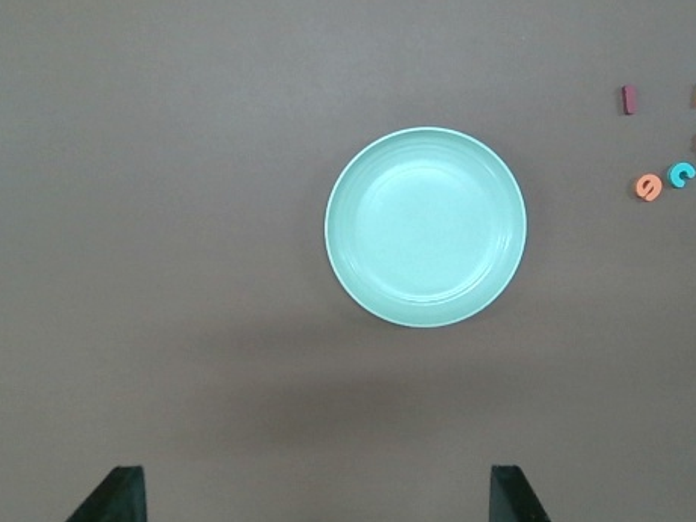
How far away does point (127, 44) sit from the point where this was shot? 22.5 inches
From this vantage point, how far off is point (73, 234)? 23.7 inches
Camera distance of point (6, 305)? 24.2 inches
